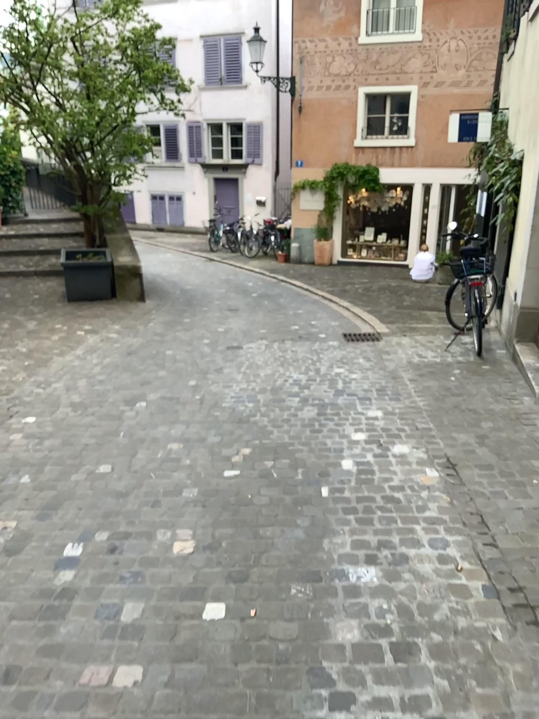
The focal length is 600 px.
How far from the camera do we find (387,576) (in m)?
2.42

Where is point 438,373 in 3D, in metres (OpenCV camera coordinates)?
(1.40, 0.18, 4.99)

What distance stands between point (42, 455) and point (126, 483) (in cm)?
71

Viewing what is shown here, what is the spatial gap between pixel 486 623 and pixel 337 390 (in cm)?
264

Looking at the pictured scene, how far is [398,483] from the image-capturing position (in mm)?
3189

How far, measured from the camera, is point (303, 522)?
9.31 feet

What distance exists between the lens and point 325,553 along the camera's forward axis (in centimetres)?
259

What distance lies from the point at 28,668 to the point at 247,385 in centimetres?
302

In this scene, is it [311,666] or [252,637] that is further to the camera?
[252,637]

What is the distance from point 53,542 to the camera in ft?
8.94

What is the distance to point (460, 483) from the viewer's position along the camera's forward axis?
10.4 ft

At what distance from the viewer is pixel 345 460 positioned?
3.48 m

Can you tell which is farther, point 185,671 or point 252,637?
point 252,637

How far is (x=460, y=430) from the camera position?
388 centimetres

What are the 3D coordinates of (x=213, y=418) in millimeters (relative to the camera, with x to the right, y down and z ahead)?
(-381, 463, 4172)

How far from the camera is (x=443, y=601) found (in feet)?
7.44

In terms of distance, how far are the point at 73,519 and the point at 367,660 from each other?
159 centimetres

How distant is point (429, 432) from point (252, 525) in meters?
1.54

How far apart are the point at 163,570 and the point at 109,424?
1.77 metres

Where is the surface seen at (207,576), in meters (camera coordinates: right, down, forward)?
(-0.25, 0.91, 2.45)
